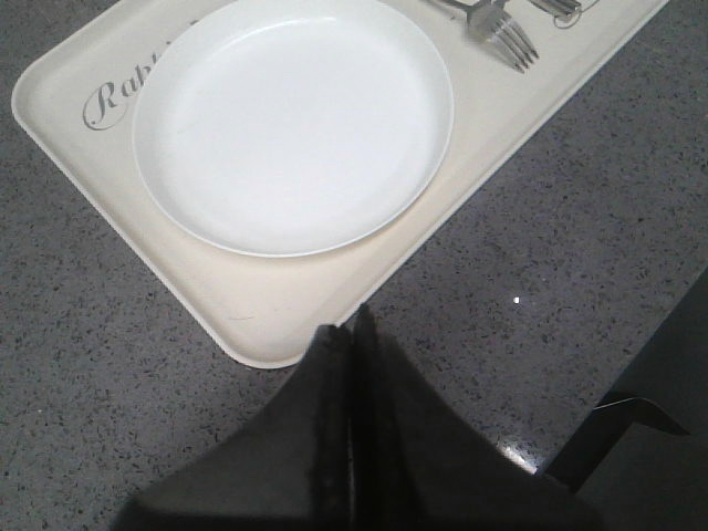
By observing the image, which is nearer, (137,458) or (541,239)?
(137,458)

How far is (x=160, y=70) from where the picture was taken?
1.094 feet

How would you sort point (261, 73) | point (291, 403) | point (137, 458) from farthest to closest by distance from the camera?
1. point (261, 73)
2. point (137, 458)
3. point (291, 403)

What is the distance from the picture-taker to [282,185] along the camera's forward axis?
1.024 ft

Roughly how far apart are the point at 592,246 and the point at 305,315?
154 millimetres

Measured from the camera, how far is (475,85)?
331mm

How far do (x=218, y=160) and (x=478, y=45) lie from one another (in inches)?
6.97

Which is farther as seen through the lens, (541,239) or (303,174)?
(303,174)

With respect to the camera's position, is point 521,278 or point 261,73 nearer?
point 521,278

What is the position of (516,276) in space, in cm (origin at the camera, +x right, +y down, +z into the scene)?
(8.4, 1.8, 28.3)

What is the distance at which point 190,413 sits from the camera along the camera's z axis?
0.270 meters

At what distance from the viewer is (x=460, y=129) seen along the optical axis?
31.9cm

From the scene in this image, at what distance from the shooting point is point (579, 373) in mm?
261

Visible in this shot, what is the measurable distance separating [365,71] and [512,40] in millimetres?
91

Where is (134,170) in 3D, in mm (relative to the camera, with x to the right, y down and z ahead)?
(-133, -42, 328)

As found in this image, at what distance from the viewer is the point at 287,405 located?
3.29 inches

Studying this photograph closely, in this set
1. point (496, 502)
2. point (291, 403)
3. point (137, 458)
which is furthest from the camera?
point (137, 458)

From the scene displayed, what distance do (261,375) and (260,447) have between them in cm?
21.0

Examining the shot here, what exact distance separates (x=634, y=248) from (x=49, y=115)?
35.7 centimetres

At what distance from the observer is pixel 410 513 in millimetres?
59

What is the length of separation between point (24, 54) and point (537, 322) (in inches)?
14.82

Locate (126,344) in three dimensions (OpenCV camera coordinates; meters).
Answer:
(-0.120, 0.054, 0.286)

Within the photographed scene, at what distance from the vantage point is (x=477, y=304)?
0.279 metres
